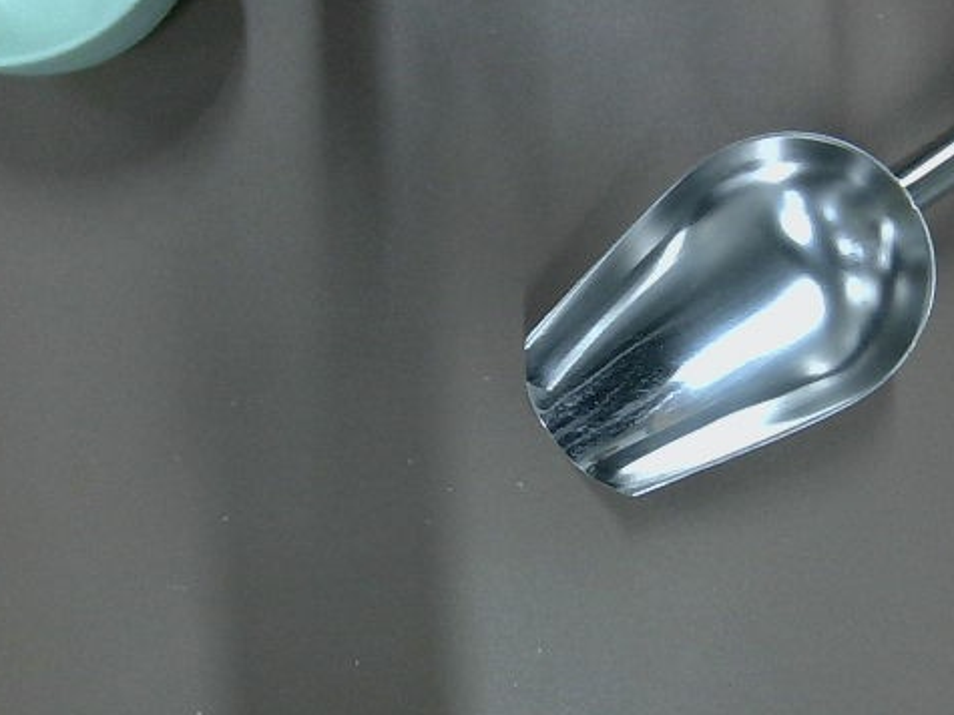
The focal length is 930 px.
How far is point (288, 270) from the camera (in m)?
0.354
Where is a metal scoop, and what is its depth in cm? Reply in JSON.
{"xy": [768, 292], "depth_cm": 32.2}
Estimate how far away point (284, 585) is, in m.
0.353
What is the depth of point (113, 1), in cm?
35.2
